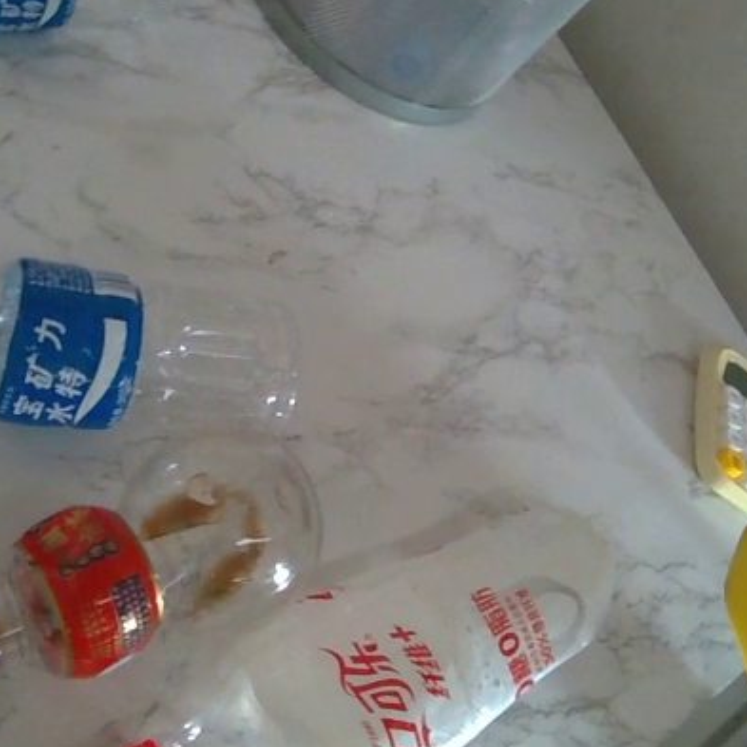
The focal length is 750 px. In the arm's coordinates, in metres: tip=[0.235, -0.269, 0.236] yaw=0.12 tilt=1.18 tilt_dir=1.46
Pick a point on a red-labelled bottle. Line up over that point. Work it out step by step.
Red-labelled bottle: pixel (101, 590)
Going straight down, the gripper lands at: (38, 724)
Error right in the picture ≈ 0.002 m
Error up in the picture ≈ 0.034 m
Picture right, in the arm's axes = (cos(yaw), sin(yaw)) = (cos(0.12), sin(0.12)) = (0.993, 0.120)
Picture up, in the arm's axes = (-sin(yaw), cos(yaw)) = (-0.120, 0.993)
Move = error right · picture right + error up · picture up = 0.002 · (0.993, 0.120) + 0.034 · (-0.120, 0.993) = (-0.002, 0.034) m
Target = tip + move = (0.235, -0.269) + (-0.002, 0.034) = (0.233, -0.235) m
Distance to move = √((-0.002)² + 0.034²) = 0.034 m
Lined up to begin with (within 0.02 m)? 0.034 ≥ 0.02, so no
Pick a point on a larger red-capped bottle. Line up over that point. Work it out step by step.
Larger red-capped bottle: pixel (443, 656)
Going straight down, the gripper lands at: (38, 724)
Error right in the picture ≈ 0.139 m
Error up in the picture ≈ 0.030 m
Picture right, in the arm's axes = (cos(yaw), sin(yaw)) = (cos(0.12), sin(0.12)) = (0.993, 0.120)
Picture up, in the arm's axes = (-sin(yaw), cos(yaw)) = (-0.120, 0.993)
Move = error right · picture right + error up · picture up = 0.139 · (0.993, 0.120) + 0.030 · (-0.120, 0.993) = (0.134, 0.046) m
Target = tip + move = (0.235, -0.269) + (0.134, 0.046) = (0.369, -0.223) m
Distance to move = √(0.134² + 0.046²) = 0.142 m
Lined up to begin with (within 0.02 m)? 0.142 ≥ 0.02, so no
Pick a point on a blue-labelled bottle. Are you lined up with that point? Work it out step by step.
Blue-labelled bottle: pixel (59, 344)
Going straight down, the gripper lands at: (38, 724)
Error right in the picture ≈ -0.031 m, ignoring height (the point only appears right of the landing spot because of the viewpoint)
Error up in the picture ≈ 0.112 m
Picture right, in the arm's axes = (cos(yaw), sin(yaw)) = (cos(0.12), sin(0.12)) = (0.993, 0.120)
Picture up, in the arm's axes = (-sin(yaw), cos(yaw)) = (-0.120, 0.993)
Move = error right · picture right + error up · picture up = -0.031 · (0.993, 0.120) + 0.112 · (-0.120, 0.993) = (-0.044, 0.107) m
Target = tip + move = (0.235, -0.269) + (-0.044, 0.107) = (0.191, -0.162) m
Distance to move = √((-0.044)² + 0.107²) = 0.116 m
Lined up (within 0.02 m)? 0.116 ≥ 0.02, so no
